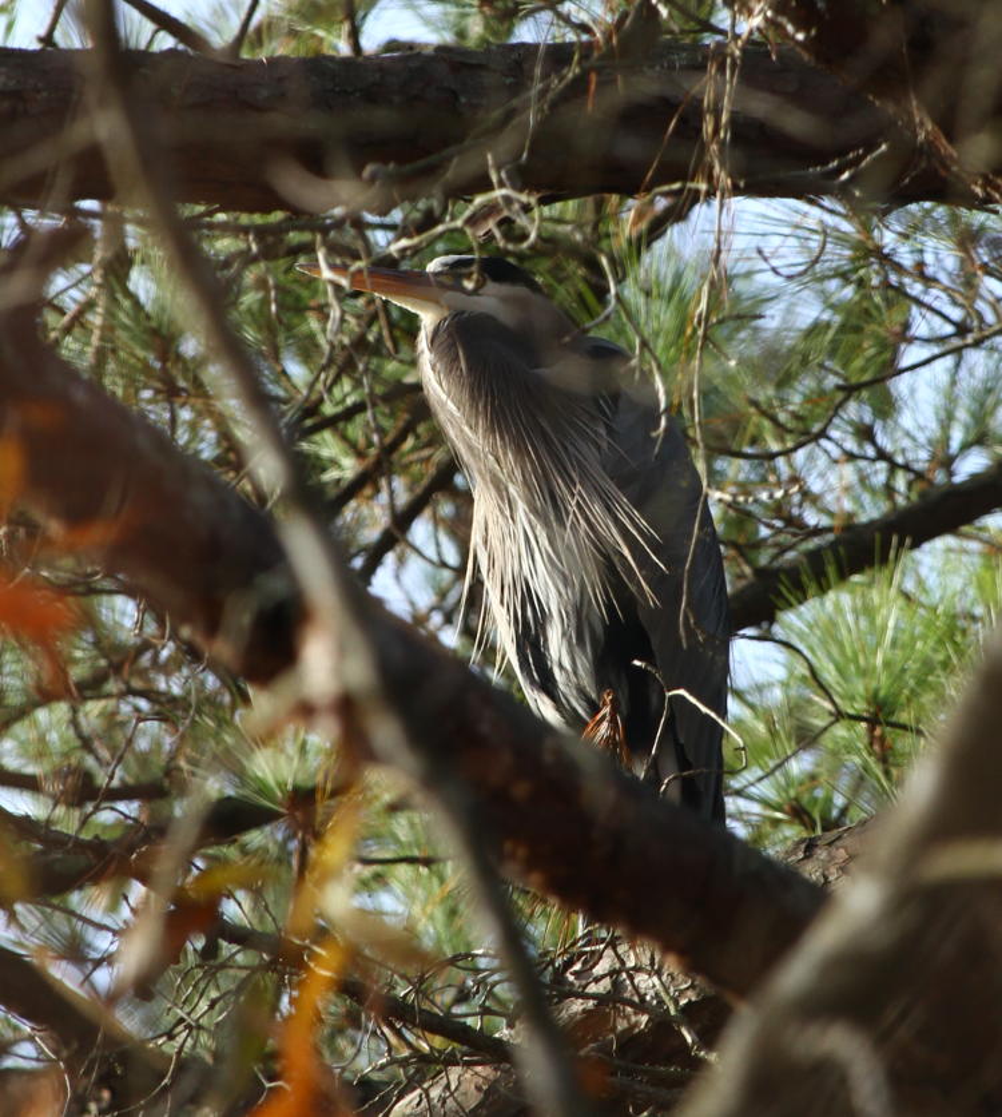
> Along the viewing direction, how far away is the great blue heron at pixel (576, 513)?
198.0 cm
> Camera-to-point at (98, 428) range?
117.4 cm
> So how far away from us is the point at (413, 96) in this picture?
176.2 cm
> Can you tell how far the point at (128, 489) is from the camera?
117.8 cm
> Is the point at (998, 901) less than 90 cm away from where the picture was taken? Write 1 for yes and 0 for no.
0
